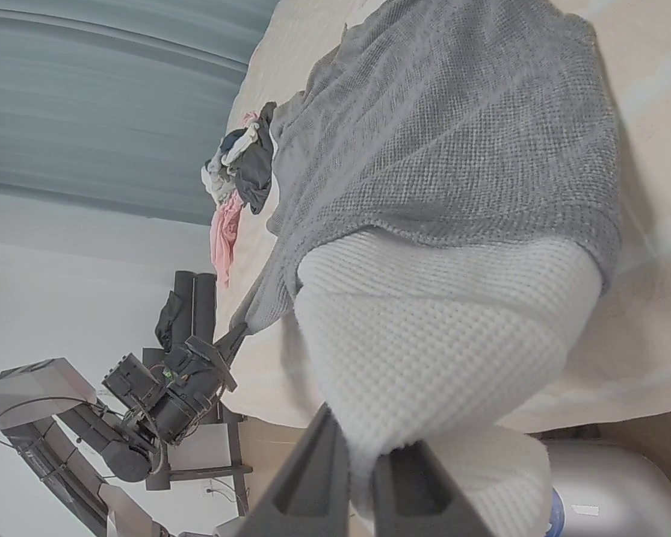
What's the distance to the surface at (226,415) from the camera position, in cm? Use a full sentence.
The surface at (226,415) lies at roughly 221.7 cm from the camera.
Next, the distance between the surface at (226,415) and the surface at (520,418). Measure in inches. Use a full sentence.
The distance from the surface at (226,415) to the surface at (520,418) is 96.6 in.
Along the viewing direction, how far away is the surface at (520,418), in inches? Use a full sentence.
The distance between the lens and the surface at (520,418) is 7.8 in.
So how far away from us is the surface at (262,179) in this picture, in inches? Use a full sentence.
The range from the camera to the surface at (262,179) is 26.6 in.
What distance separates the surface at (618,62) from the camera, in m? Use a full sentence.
The z-distance from the camera to the surface at (618,62) is 0.114 m.
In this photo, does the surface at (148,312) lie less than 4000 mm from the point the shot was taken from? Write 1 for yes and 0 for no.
1
